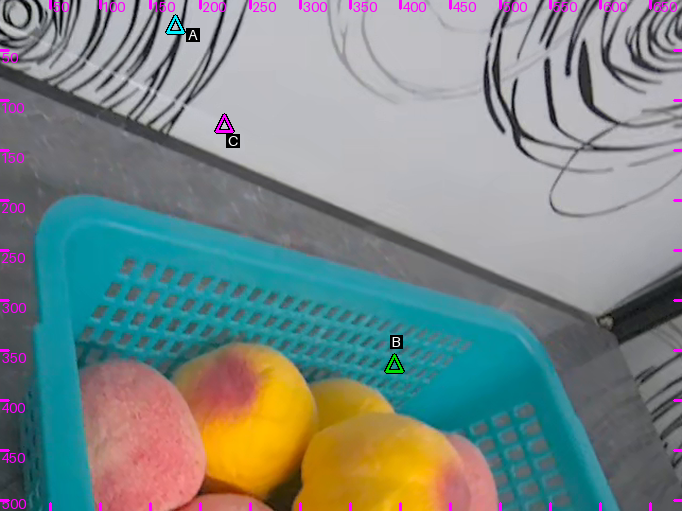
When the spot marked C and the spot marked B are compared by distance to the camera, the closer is the spot marked B.
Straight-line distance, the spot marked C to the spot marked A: 9.1 cm.
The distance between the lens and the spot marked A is 50.4 cm.
